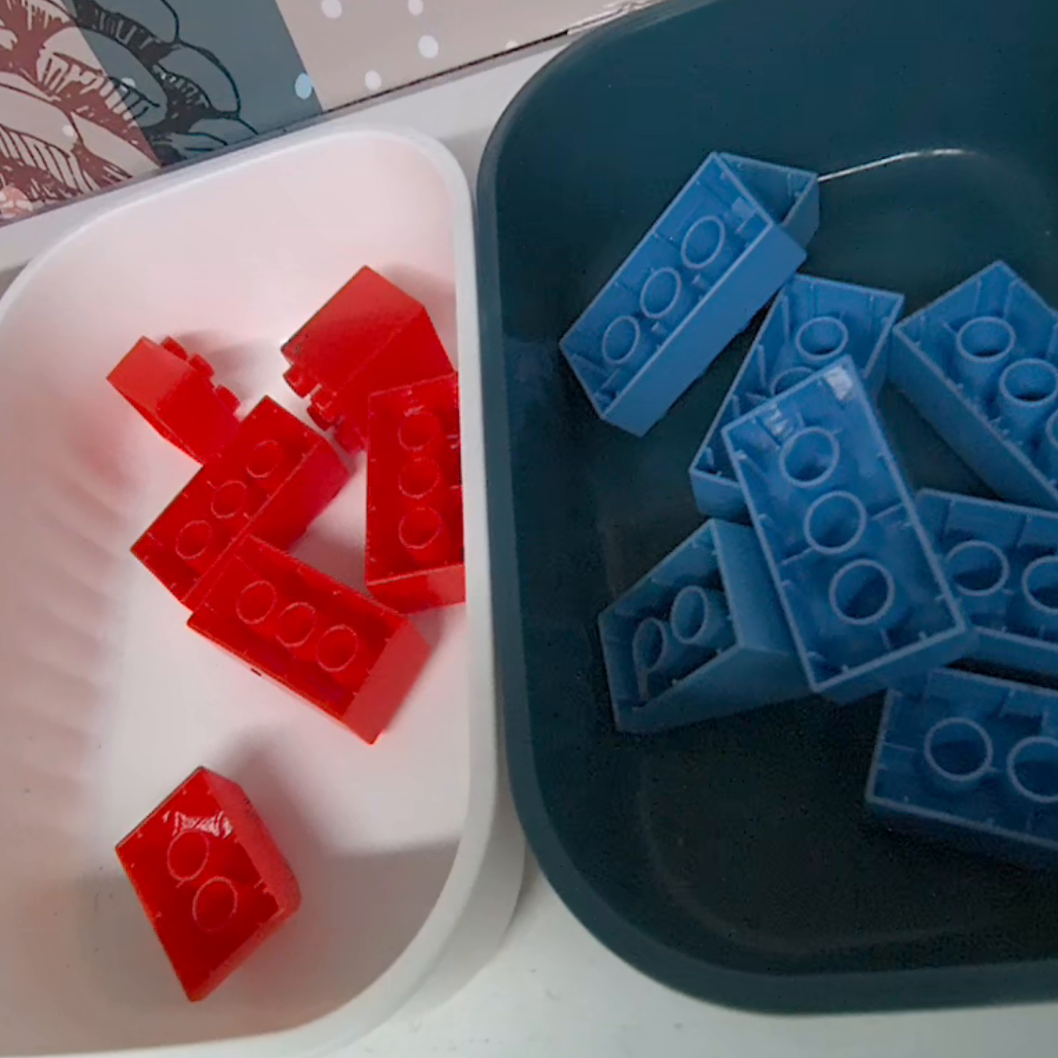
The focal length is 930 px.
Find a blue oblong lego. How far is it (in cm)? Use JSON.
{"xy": [686, 291], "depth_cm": 25.4}
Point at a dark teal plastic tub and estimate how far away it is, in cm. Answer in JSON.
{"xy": [982, 60], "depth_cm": 25.4}
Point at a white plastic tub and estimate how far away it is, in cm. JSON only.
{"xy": [60, 694], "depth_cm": 28.9}
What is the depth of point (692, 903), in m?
0.222
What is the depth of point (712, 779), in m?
0.232
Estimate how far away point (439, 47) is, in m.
0.405
